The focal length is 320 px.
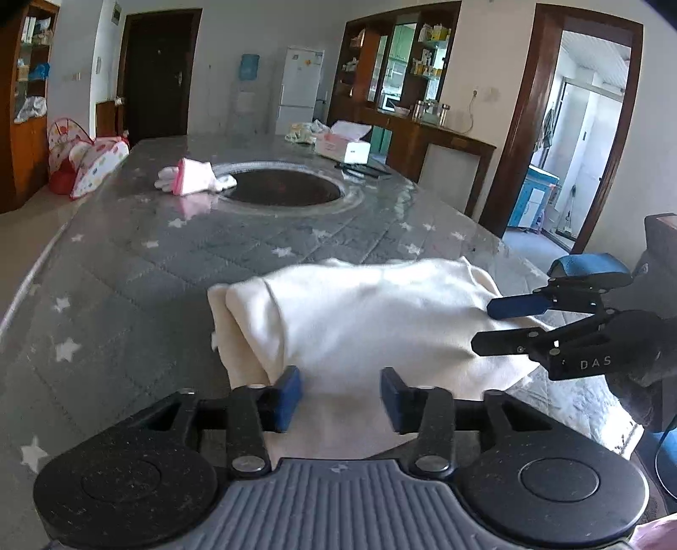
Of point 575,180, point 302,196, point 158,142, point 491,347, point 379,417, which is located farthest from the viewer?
point 575,180

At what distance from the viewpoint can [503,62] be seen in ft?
5.284

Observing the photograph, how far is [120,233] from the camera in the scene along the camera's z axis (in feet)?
1.017

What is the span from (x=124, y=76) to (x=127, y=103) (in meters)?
0.420

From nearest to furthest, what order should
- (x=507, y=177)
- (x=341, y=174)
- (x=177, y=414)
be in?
1. (x=177, y=414)
2. (x=341, y=174)
3. (x=507, y=177)

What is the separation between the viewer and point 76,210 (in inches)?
13.71

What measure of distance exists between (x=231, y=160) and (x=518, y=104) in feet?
6.883

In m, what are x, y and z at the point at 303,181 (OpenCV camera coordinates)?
(-0.071, -0.220, 0.566)

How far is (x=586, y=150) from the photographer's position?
2.772 meters

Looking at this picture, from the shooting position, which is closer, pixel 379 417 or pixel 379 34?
pixel 379 417

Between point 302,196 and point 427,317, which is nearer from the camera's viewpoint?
point 427,317

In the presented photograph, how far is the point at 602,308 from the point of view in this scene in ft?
0.553

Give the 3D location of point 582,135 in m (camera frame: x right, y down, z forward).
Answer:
(3.003, -2.023, 2.659)

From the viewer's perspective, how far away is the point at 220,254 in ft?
1.005

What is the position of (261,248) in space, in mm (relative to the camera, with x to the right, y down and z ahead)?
(-86, -52, 330)

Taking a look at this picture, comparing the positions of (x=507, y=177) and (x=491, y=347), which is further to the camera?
(x=507, y=177)

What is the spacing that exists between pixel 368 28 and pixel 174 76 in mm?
2635

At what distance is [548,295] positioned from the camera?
222 millimetres

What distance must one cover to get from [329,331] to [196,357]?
95 millimetres

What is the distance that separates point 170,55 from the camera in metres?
2.741

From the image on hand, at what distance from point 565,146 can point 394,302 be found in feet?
13.873

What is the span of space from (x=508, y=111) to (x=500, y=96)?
14.9cm

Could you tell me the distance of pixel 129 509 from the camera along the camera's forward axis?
0.128 feet
